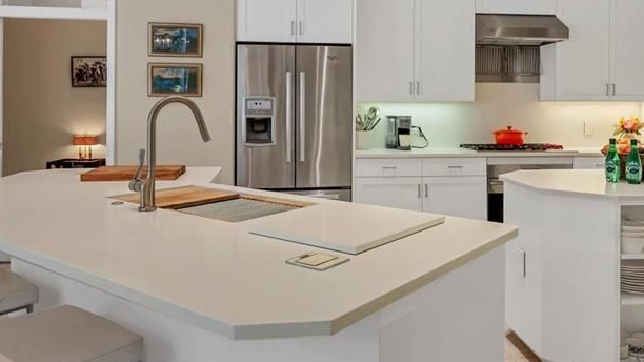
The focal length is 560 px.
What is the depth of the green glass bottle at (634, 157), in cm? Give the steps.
Edges: (634, 137), (633, 184)
Physical size ≈ 22.4 cm
Apparent size = √((634 − 633)² + (184 − 137)²) = 47 px
Distance = focal length × physical size ÷ apparent size = 560 × 22.4 ÷ 47 = 266.9 cm
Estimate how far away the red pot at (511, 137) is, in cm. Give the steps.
Edges: (492, 135), (526, 135)
Physical size ≈ 29.6 cm
Apparent size = 526 − 492 = 34 px
Distance = focal length × physical size ÷ apparent size = 560 × 29.6 ÷ 34 = 487.5 cm
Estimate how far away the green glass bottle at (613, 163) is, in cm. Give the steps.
Edges: (613, 137), (613, 183)
Physical size ≈ 22.5 cm
Apparent size = 183 − 137 = 46 px
Distance = focal length × physical size ÷ apparent size = 560 × 22.5 ÷ 46 = 273.9 cm
